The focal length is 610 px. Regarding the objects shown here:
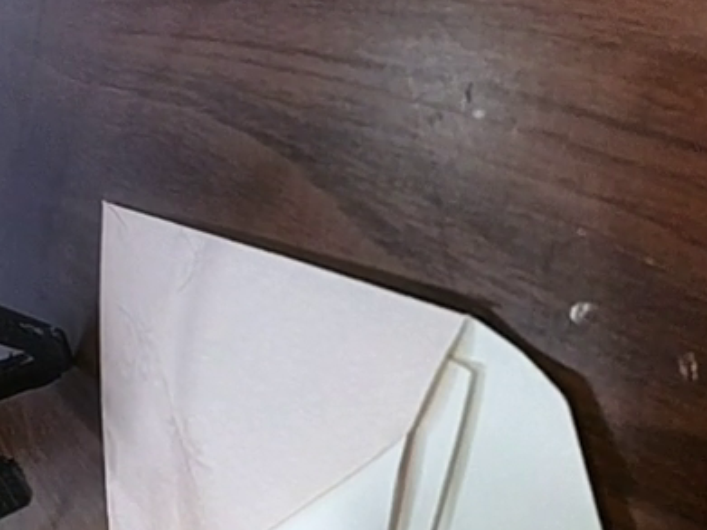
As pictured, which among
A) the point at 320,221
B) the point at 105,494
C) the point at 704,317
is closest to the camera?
the point at 704,317

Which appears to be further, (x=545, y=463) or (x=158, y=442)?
(x=158, y=442)

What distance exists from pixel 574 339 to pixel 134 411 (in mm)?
121

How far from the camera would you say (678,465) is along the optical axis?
0.07m

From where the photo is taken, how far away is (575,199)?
7.5 cm

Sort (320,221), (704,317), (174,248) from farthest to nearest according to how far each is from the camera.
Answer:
(174,248) → (320,221) → (704,317)

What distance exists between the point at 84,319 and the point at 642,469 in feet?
0.51

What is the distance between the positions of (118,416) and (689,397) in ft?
0.48

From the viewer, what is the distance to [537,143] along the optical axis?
77 mm

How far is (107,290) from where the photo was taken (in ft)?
0.52

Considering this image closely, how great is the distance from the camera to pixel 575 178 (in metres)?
0.07

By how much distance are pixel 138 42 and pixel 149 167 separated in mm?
33

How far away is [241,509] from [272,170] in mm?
71

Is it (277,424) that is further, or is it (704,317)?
(277,424)

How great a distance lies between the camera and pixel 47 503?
220mm

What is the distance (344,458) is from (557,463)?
0.04 metres

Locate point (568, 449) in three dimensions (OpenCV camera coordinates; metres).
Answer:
(0.029, 0.024, 0.076)

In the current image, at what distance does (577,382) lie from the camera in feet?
0.25

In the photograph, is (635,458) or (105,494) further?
(105,494)

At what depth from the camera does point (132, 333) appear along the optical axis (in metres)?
0.15

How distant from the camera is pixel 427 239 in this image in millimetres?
90

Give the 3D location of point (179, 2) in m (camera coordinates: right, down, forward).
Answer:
(-0.040, -0.061, 0.129)

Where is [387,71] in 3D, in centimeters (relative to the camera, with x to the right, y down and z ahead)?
(0.5, -3.0, 9.3)
